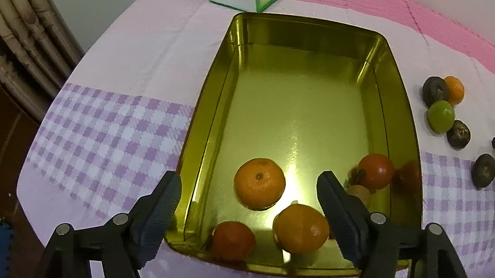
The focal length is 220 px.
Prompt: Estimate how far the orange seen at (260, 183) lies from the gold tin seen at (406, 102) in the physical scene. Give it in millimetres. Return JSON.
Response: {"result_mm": 143}

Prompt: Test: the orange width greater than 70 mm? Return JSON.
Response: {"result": false}

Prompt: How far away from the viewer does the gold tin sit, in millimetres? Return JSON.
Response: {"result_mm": 158}

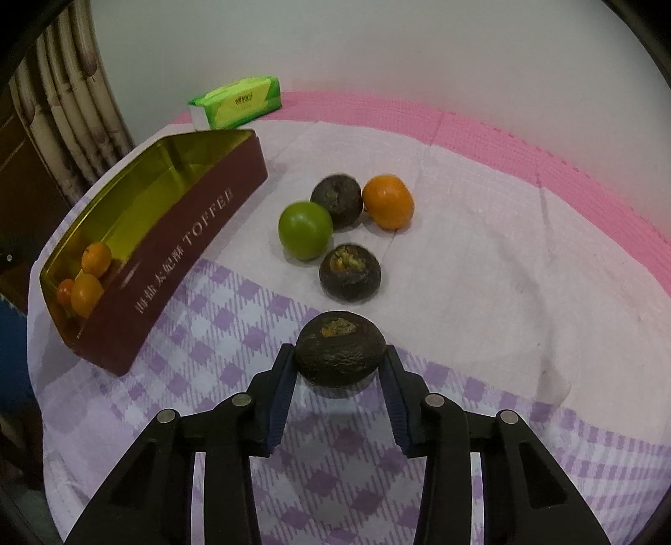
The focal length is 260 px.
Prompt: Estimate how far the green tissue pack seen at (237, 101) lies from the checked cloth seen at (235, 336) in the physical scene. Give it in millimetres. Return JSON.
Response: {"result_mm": 352}

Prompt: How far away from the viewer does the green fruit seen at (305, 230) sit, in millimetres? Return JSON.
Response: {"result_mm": 153}

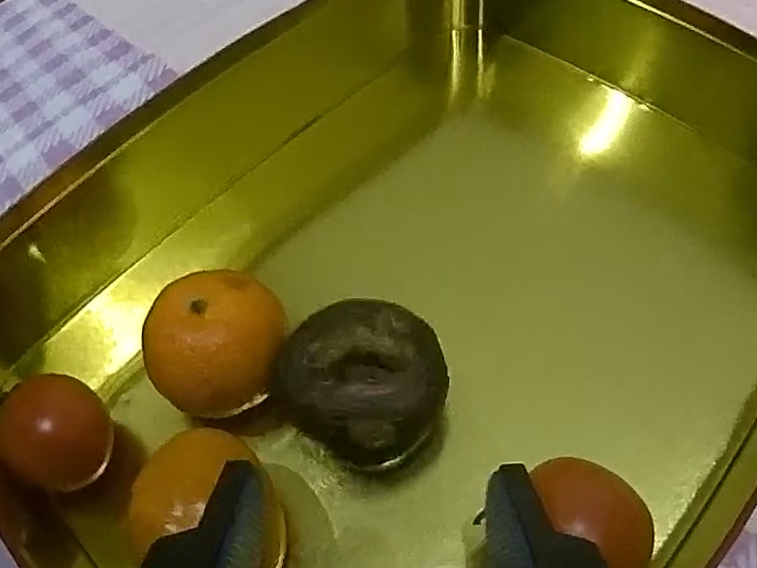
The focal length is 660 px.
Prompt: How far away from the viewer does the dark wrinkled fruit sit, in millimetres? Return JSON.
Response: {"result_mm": 146}

